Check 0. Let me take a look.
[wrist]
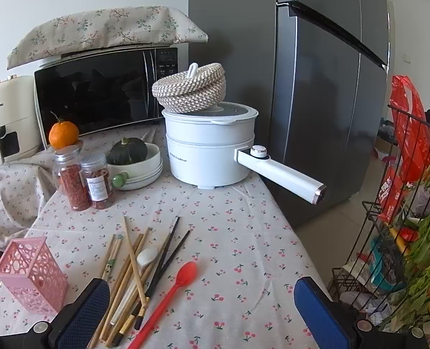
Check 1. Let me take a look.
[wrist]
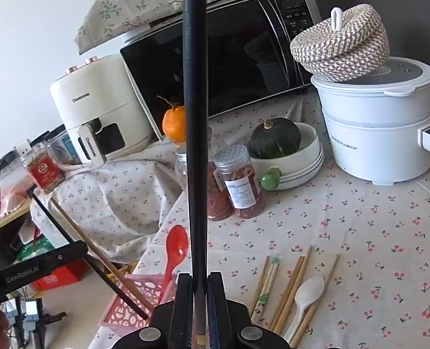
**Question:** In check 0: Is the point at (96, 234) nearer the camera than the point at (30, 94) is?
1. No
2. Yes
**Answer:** 2. Yes

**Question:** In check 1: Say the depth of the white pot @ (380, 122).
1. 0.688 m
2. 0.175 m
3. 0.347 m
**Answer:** 3. 0.347 m

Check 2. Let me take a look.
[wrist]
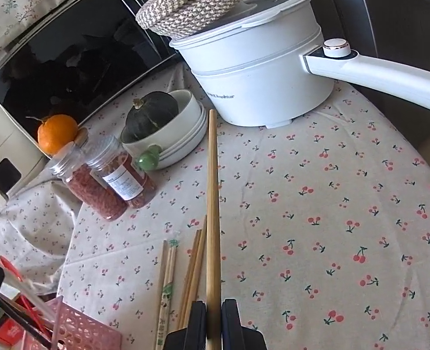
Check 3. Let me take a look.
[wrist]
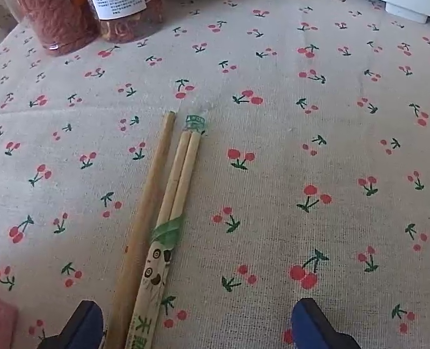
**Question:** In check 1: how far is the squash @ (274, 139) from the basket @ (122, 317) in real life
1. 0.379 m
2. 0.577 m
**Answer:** 1. 0.379 m

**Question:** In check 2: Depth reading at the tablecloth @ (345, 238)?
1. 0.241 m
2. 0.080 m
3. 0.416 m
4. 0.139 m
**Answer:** 1. 0.241 m

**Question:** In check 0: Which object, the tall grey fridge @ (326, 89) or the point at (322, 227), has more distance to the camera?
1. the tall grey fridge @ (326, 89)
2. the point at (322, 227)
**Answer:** 2. the point at (322, 227)

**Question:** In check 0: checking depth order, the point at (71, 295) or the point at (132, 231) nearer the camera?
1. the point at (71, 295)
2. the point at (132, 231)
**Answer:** 1. the point at (71, 295)

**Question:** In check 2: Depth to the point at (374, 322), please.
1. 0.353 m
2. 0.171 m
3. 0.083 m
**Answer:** 2. 0.171 m

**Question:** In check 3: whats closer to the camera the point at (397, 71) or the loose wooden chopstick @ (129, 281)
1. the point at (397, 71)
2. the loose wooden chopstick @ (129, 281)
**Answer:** 2. the loose wooden chopstick @ (129, 281)

